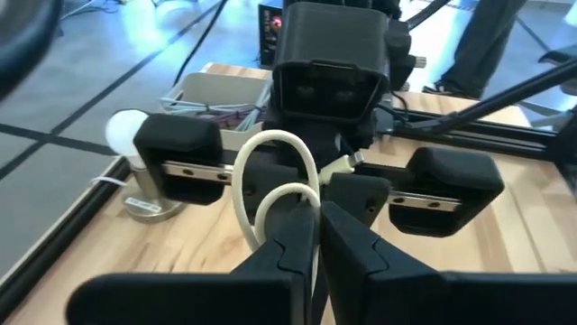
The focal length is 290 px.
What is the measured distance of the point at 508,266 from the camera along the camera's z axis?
384 mm

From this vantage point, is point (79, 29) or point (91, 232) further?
point (79, 29)

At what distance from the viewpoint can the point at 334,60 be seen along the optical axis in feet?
0.368

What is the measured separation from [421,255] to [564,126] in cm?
36.5

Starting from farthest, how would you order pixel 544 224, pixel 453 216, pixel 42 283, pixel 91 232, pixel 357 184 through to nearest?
pixel 544 224 > pixel 91 232 > pixel 42 283 > pixel 453 216 > pixel 357 184

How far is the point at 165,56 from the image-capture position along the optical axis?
2.672 m

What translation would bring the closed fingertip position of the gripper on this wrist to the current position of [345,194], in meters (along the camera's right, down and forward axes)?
(0.016, -0.005, 0.030)

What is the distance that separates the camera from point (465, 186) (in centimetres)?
14.1

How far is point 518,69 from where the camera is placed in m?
2.588

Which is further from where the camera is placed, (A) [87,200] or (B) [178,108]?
(B) [178,108]

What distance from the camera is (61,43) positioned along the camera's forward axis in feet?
9.161

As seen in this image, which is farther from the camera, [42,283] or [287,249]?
[42,283]

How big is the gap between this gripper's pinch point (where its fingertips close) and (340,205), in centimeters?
3.5

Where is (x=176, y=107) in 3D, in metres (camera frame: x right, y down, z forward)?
(-0.204, -0.102, 0.520)

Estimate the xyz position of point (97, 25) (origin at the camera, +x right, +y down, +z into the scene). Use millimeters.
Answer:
(-2078, -1503, 3116)

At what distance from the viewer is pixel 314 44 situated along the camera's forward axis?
115 mm

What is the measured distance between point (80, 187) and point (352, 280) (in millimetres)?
1861

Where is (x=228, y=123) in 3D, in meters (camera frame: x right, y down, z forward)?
(-0.114, -0.077, 0.538)

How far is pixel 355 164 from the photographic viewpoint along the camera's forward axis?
155mm

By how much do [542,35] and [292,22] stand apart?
14.298 feet

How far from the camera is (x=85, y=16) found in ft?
10.747

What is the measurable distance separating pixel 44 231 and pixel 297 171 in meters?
1.699

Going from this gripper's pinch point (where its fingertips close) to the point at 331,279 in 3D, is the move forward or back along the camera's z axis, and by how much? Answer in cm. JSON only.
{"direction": "back", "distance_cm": 2.4}

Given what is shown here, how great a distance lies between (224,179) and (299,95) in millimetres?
66

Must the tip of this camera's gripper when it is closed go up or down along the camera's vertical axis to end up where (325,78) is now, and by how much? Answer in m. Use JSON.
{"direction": "up", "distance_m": 0.054}

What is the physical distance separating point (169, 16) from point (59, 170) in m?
2.463

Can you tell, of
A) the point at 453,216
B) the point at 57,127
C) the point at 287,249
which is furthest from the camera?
the point at 57,127
